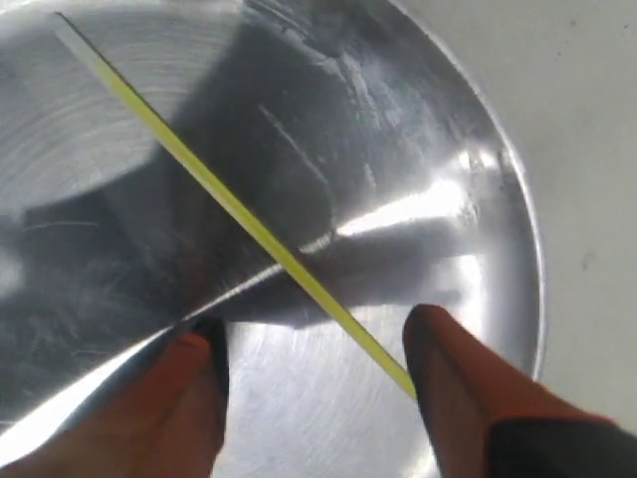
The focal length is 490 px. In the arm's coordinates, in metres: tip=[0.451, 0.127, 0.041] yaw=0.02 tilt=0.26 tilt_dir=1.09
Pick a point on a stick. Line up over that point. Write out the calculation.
Stick: at (249, 225)
Where the gripper would land: (297, 289)
Offset right in the picture ≈ -0.018 m
Offset up in the picture ≈ 0.023 m
Picture right, in the arm's axes = (cos(yaw), sin(yaw)) = (cos(0.02), sin(0.02)) = (1.000, 0.020)
Picture up, in the arm's axes = (-sin(yaw), cos(yaw)) = (-0.020, 1.000)
Move = offset right × picture right + offset up × picture up = -0.018 × (1.000, 0.020) + 0.023 × (-0.020, 1.000) = (-0.018, 0.023) m
New position = tip + move = (0.451, 0.127) + (-0.018, 0.023) = (0.433, 0.150) m
Distance to move = √((-0.018)² + 0.023²) = 0.029 m
Lined up before the move (within 0.02 m)? 0.029 ≥ 0.02, so no
